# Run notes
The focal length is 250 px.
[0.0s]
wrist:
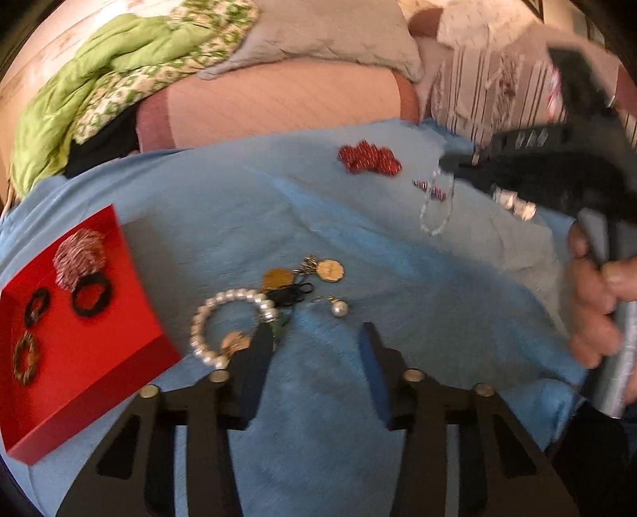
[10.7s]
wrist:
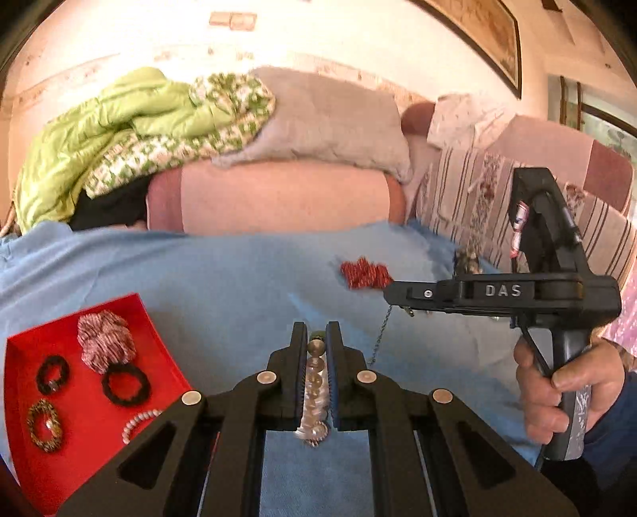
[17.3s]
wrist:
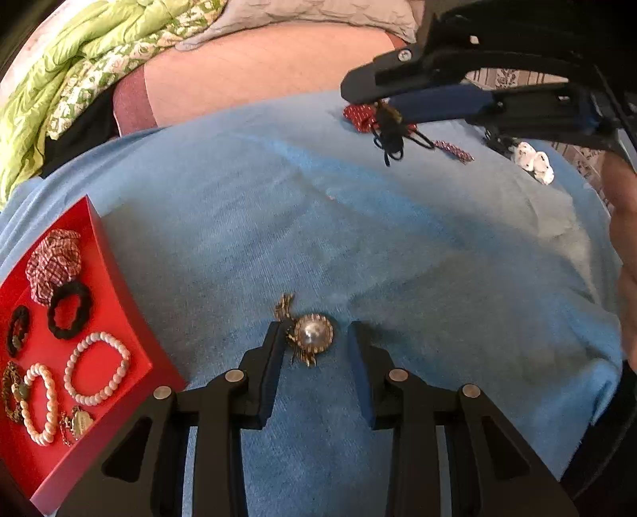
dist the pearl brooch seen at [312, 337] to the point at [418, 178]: 7.5 in
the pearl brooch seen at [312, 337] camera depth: 4.7 in
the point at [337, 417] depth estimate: 3.8 in
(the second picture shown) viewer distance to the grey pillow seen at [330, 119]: 25.3 in
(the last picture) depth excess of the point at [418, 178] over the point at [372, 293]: 3.1 in
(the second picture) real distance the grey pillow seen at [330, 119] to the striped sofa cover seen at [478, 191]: 19.3 in
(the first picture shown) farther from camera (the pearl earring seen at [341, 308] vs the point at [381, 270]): the point at [381, 270]
